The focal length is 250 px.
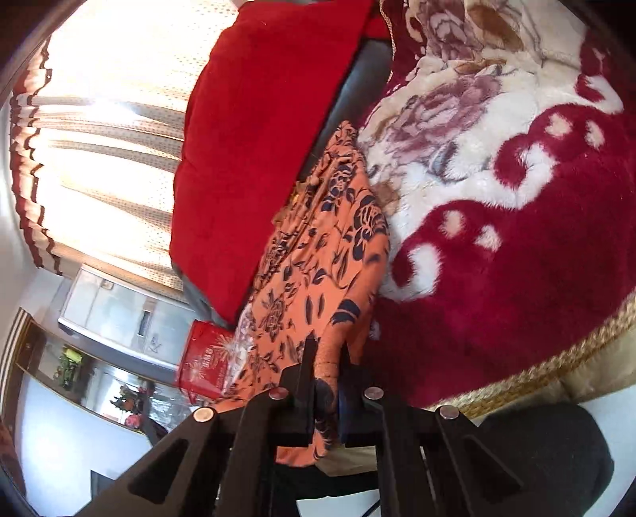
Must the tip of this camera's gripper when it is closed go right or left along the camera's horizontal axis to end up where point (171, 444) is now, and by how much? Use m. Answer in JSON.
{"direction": "left", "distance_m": 0.046}

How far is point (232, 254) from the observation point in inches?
32.58

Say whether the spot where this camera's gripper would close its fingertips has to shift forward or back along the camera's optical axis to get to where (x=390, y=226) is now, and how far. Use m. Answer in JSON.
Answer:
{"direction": "forward", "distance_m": 0.058}

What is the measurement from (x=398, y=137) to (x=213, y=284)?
95.1 cm

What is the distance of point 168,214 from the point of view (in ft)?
3.541

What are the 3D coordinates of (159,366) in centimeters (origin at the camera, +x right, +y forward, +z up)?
(-110.2, 131.1, -60.7)

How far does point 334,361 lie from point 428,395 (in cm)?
6.8

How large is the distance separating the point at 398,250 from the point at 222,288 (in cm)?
91.7

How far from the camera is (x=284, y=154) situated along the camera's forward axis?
0.551 m

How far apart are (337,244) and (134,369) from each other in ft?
6.018

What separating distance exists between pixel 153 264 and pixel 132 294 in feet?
1.038

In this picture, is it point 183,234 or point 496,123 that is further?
point 183,234

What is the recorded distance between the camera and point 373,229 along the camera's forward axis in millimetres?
185

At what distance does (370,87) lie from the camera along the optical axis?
38.0 cm

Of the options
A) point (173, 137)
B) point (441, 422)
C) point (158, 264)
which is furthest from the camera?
point (158, 264)

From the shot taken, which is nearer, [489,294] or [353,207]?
[489,294]

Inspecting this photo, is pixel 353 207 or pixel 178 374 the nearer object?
pixel 353 207

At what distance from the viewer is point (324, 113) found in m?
0.452

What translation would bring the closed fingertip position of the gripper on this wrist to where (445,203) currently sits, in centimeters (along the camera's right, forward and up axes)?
(8.1, 1.3, 8.6)

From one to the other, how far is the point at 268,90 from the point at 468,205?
1.907 feet

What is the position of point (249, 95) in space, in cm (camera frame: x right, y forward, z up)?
(-19.1, 48.7, 47.5)

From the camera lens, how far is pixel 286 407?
0.076 meters

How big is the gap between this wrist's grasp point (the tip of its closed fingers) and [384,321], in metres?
0.062

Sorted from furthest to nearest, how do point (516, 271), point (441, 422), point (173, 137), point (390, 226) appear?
point (173, 137), point (390, 226), point (516, 271), point (441, 422)

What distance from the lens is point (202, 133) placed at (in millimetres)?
614

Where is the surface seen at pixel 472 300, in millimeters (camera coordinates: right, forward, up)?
(81, 114, -13)

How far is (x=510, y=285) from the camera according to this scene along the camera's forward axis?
0.313 feet
